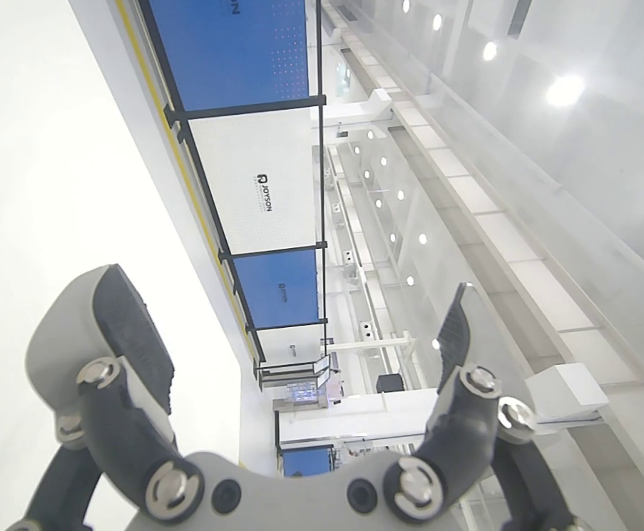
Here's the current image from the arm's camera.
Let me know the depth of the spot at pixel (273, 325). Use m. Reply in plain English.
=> From the viewpoint of this photo, the spot at pixel (273, 325) is 3.96 metres away.
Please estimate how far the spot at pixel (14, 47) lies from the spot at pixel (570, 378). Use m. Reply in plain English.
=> In the real scene, the spot at pixel (14, 47) and the spot at pixel (570, 378) are separated by 3.89 metres, point to point.
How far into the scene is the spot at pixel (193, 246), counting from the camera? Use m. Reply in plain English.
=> Seen from the camera, the spot at pixel (193, 246) lies at a depth of 2.42 metres.
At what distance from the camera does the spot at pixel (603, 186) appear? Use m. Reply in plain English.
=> The range from the camera to the spot at pixel (603, 186) is 3.19 metres.
